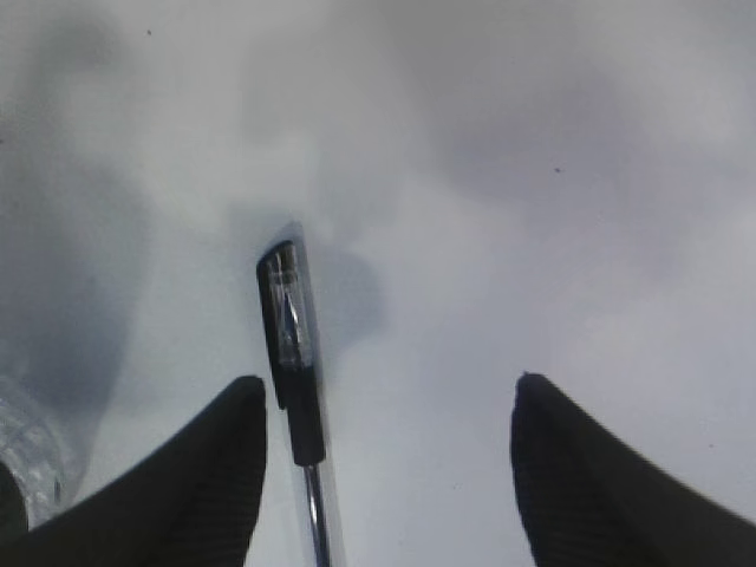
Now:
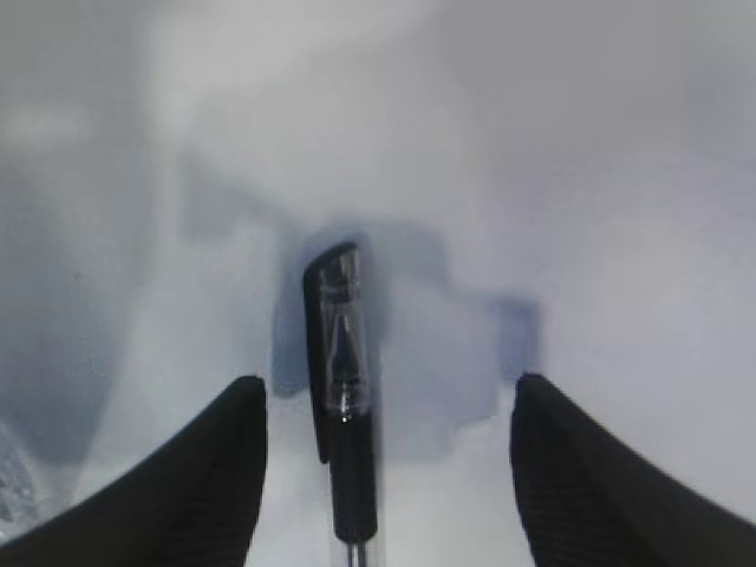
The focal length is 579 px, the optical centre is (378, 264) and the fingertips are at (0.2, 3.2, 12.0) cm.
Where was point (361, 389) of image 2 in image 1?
[305, 348]
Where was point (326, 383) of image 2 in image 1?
[279, 344]
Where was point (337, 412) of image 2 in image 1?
[288, 365]
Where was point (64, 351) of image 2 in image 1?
[81, 339]
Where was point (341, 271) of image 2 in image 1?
[283, 260]
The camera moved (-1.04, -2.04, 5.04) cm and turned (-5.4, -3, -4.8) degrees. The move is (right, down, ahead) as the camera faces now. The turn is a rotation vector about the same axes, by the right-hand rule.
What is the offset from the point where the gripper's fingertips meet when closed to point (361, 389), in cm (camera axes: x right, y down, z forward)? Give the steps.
In image 1: (305, 348)
Lens distortion: small
Corrected for the turn = (305, 348) rotated by (5.4, 3, 4.8) degrees = (332, 288)
Parallax in y = 288 − 389 = -101 px
Pixels from centre = 288 − 264 = 24 px
Depth = (focal length × move down − pixels from centre × move ahead) ÷ parallax = (579 × (-2.04) − 24 × 5.04) ÷ (-101) = (-1181.16 − 120.96) ÷ (-101) = -1302.12 ÷ (-101) = 12.9 cm
Right of the camera = (x − centre x) × depth ÷ focal length = (361 − 378) × 12.9 ÷ 579 = -0.4 cm
Down from the camera = (y − centre y) × depth ÷ focal length = (389 − 264) × 12.9 ÷ 579 = 2.8 cm
Offset = (right, down, depth) − fingertips = (-0.4, 2.8, 12.9) − (0.2, 3.2, 12.0) = (-0.6, -0.4, 0.9) cm
If I closed now, would that point be between the fingertips? maybe
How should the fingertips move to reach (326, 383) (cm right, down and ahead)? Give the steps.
In image 1: (279, 344)
Lens distortion: small
Corrected for the turn = (279, 344) rotated by (5.4, 3, 4.8) degrees = (307, 281)
Parallax in y = 281 − 383 = -102 px
Pixels from centre = 281 − 264 = 17 px
Depth = (focal length × move down − pixels from centre × move ahead) ÷ parallax = (579 × (-2.04) − 17 × 5.04) ÷ (-102) = (-1181.16 − 85.68) ÷ (-102) = -1266.84 ÷ (-102) = 12.4 cm
Right of the camera = (x − centre x) × depth ÷ focal length = (326 − 378) × 12.4 ÷ 579 = -1.1 cm
Down from the camera = (y − centre y) × depth ÷ focal length = (383 − 264) × 12.4 ÷ 579 = 2.5 cm
Offset = (right, down, depth) − fingertips = (-1.1, 2.5, 12.4) − (0.2, 3.2, 12.0) = (-1.3, -0.7, 0.4) cm
If I closed now, would that point be between the fingertips? maybe
